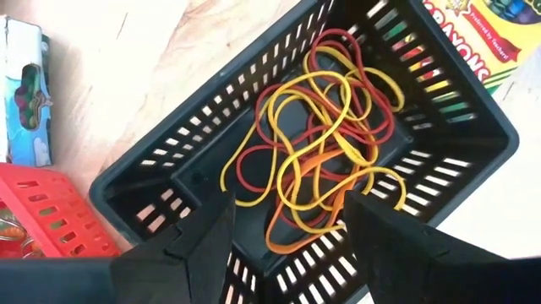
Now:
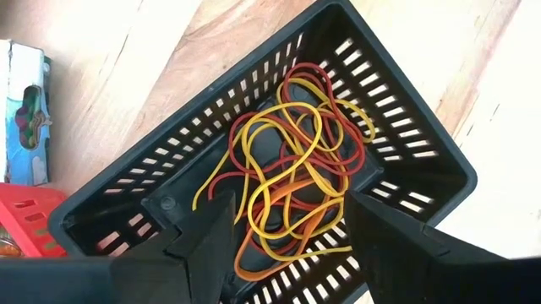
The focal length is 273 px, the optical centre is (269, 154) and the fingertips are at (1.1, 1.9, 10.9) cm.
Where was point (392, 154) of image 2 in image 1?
[423, 122]
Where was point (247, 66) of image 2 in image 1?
[267, 40]
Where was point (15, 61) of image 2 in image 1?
[12, 37]
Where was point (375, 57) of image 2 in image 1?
[413, 15]
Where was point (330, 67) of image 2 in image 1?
[359, 32]
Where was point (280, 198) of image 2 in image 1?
[310, 169]
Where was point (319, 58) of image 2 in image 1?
[347, 24]
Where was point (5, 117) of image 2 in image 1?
[4, 97]
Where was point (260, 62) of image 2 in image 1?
[282, 36]
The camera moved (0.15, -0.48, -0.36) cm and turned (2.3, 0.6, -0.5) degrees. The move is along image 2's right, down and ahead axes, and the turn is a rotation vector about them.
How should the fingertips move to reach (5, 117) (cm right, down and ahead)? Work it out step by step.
In image 1: (4, 97)
Lens distortion: small
Corrected for the turn = (4, 97) rotated by (-2.3, -0.6, 0.5) degrees = (1, 106)
Parallax in y = 106 − 117 = -11 px
Pixels from centre = 106 − 154 = -48 px
Depth = (focal length × move down − pixels from centre × move ahead) ÷ parallax = (273 × (-0.48) − (-48) × (-0.36)) ÷ (-11) = (-131.04 − 17.28) ÷ (-11) = -148.32 ÷ (-11) = 13.5 cm
Right of the camera ≈ -13.2 cm
Down from the camera ≈ -1.9 cm
Offset = (right, down, depth) − fingertips = (-13.2, -1.9, 13.5) − (1.1, 1.9, 10.9) = (-14.3, -3.8, 2.6) cm
Between the fingers? no
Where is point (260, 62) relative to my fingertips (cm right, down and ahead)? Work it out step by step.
In image 1: (282, 36)
Lens distortion: too large to triangulate
Estimated depth ≈ 12.5 cm
Right of the camera = (x − centre x) × depth ÷ focal length = (260 − 269) × 12.5 ÷ 273 = -0.4 cm
Down from the camera = (y − centre y) × depth ÷ focal length = (62 − 154) × 12.5 ÷ 273 = -4.2 cm
Offset = (right, down, depth) − fingertips = (-0.4, -4.2, 12.5) − (1.1, 1.9, 10.9) = (-1.5, -6.1, 1.6) cm
Between the fingers? no
